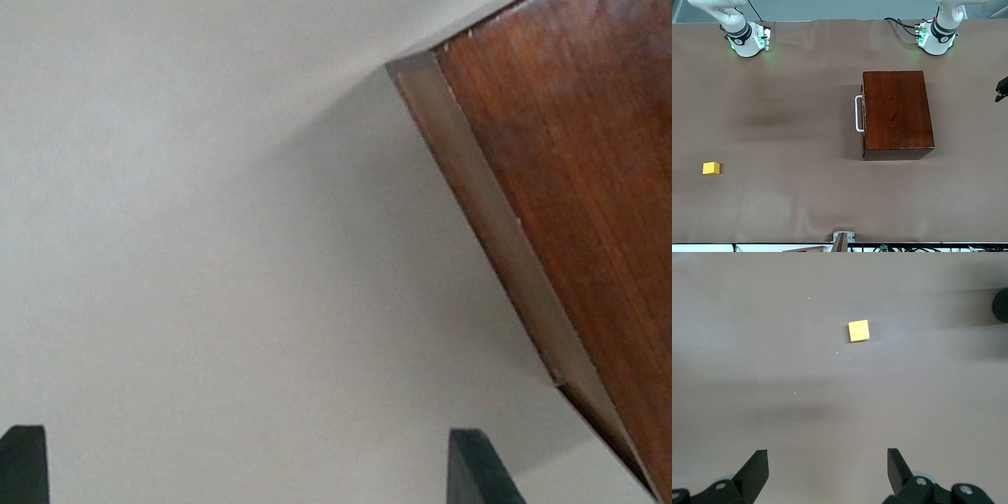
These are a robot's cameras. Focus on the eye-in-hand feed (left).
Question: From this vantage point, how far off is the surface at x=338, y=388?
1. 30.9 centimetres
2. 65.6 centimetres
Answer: 2

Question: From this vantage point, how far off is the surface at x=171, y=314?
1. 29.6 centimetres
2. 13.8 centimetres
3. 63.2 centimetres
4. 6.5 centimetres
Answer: 3

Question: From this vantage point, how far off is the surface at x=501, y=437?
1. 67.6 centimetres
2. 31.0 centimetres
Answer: 1

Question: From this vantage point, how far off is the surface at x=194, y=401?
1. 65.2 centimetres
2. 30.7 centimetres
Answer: 1

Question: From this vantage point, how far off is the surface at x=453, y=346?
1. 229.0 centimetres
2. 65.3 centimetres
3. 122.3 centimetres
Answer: 2

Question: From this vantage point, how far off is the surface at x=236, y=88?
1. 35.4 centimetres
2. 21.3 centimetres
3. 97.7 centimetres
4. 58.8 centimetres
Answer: 4

